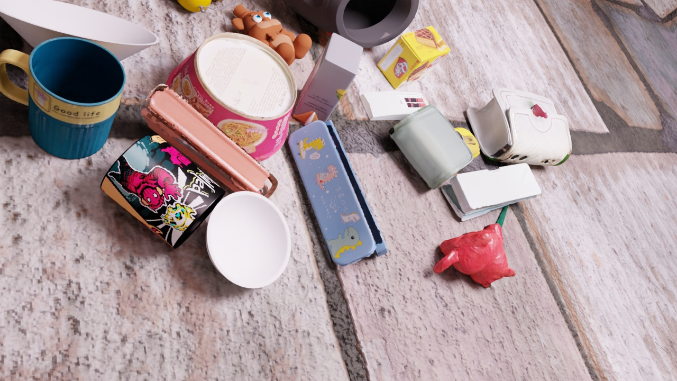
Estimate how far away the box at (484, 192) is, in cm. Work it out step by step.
Endpoints: (447, 202), (532, 173)
True size: about 15.7 cm
Size in pixels = sqrt((532 - 447)^2 + (202 - 173)^2) = 90 px
Focal length: about 490 px
Depth = focal length * true size / size in pixels = 490 * 15.7 / 90 = 85.5 cm
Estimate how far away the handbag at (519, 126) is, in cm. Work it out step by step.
Endpoints: (470, 126), (569, 126)
True size: about 19.6 cm
Size in pixels = 569 - 470 = 99 px
Depth = focal length * true size / size in pixels = 490 * 19.6 / 99 = 97.0 cm
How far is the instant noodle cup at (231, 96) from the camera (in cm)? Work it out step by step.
Endpoints: (183, 60), (284, 143)
True size: about 17.4 cm
Size in pixels = sqrt((284 - 183)^2 + (143 - 60)^2) = 131 px
Depth = focal length * true size / size in pixels = 490 * 17.4 / 131 = 65.1 cm
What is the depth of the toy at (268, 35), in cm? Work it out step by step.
Endpoints: (235, 6), (305, 55)
True size: about 13.1 cm
Size in pixels = sqrt((305 - 235)^2 + (55 - 6)^2) = 85 px
Depth = focal length * true size / size in pixels = 490 * 13.1 / 85 = 75.5 cm
